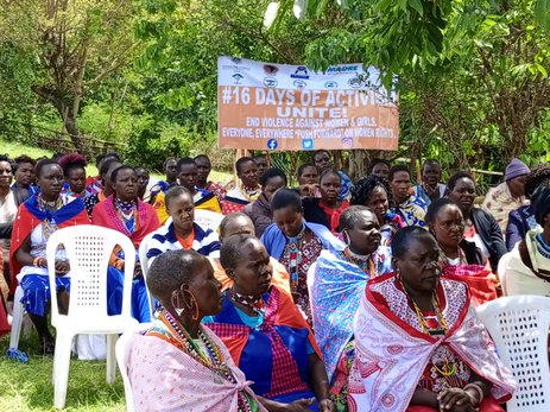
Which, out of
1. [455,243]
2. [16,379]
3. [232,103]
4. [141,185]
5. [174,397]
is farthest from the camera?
[232,103]

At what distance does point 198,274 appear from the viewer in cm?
343

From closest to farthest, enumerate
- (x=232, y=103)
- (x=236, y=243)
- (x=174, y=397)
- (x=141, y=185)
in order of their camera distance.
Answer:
(x=174, y=397) < (x=236, y=243) < (x=141, y=185) < (x=232, y=103)

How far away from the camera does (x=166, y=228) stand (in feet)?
23.4

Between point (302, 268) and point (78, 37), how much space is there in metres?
19.0

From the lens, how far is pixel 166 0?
12.4m

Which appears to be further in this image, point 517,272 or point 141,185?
point 141,185

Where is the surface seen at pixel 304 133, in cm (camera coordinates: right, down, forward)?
(35, -84, 1114)

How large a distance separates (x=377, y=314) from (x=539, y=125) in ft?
25.8

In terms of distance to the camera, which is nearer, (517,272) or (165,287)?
(165,287)

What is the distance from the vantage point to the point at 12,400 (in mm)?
6259

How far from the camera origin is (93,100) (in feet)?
103

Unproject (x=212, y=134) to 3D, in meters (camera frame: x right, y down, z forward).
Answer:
(-1.08, -1.24, 16.91)

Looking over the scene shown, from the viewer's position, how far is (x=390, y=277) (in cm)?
423

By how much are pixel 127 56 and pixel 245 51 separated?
12.0 metres

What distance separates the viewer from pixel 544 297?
4.48 metres

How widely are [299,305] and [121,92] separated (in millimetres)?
25287

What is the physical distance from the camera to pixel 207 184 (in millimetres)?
9940

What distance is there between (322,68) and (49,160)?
10.4 feet

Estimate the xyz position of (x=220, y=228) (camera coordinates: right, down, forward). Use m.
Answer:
(-0.33, 0.14, 5.89)

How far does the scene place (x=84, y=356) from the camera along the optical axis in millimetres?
7509

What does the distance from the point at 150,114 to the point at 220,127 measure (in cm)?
1846

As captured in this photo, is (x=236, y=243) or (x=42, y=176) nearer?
(x=236, y=243)
